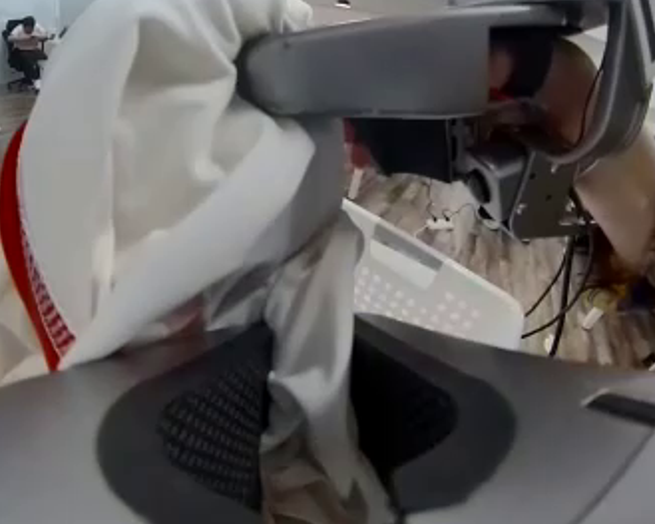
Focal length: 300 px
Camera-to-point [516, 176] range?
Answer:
117 mm
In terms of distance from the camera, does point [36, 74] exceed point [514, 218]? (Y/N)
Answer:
Y
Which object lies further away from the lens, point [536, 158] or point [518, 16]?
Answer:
point [536, 158]
